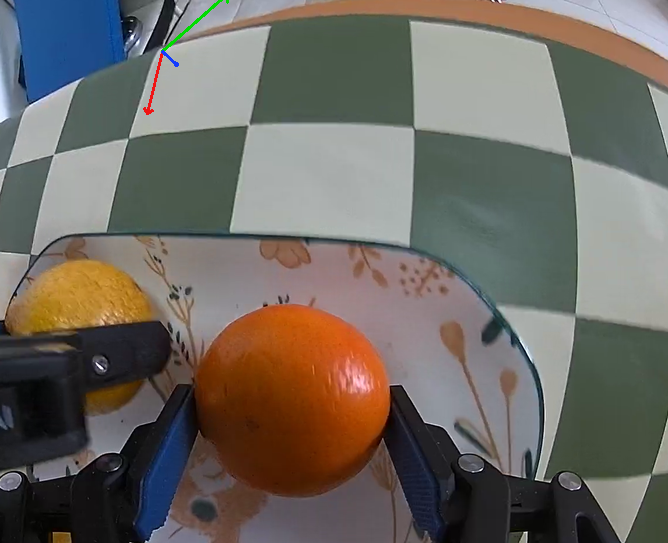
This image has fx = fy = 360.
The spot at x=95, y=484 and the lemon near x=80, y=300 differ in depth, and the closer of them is the spot at x=95, y=484.
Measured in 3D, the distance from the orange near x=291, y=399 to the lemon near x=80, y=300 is 8 cm.
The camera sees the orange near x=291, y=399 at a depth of 9 cm.
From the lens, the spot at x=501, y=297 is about 14 cm away.
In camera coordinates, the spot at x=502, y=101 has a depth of 15 cm.
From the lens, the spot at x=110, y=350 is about 9 cm away.
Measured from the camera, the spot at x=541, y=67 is 15 cm away.
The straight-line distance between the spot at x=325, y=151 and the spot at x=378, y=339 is 9 cm.
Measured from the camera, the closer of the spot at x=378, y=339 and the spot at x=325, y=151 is the spot at x=378, y=339.
